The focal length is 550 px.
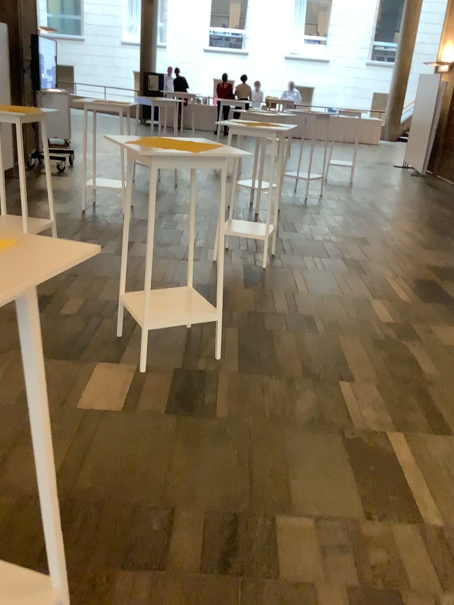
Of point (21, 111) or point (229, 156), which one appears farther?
point (21, 111)

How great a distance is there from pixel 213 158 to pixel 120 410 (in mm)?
1307

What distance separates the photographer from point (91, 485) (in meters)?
2.18

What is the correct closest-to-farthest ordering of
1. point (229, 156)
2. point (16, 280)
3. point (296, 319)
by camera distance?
1. point (16, 280)
2. point (229, 156)
3. point (296, 319)

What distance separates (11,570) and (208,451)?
1101 mm

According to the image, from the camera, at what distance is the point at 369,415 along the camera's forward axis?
110 inches

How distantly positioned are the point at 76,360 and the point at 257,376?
3.37ft

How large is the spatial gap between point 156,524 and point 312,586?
59 centimetres

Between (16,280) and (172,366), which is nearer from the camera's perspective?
(16,280)

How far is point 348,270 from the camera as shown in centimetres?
494

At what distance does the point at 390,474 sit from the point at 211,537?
0.86 m

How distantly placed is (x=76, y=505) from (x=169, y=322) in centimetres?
111

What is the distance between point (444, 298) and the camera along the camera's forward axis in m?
4.48

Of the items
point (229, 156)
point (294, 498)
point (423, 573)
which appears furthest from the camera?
point (229, 156)

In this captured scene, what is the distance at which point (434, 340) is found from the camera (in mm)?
3731

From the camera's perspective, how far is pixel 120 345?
3303 millimetres

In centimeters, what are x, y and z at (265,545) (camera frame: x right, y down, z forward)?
(14, 87, 197)

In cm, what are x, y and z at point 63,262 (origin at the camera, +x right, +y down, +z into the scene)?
(-31, -8, 105)

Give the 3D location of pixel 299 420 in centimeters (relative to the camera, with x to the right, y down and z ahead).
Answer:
(36, 58, 271)

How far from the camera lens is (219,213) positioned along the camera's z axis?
9.95 feet

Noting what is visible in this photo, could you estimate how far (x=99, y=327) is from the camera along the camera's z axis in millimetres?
3545

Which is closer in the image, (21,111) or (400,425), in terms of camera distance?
(400,425)

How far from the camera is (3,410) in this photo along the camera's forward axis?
2.61 meters
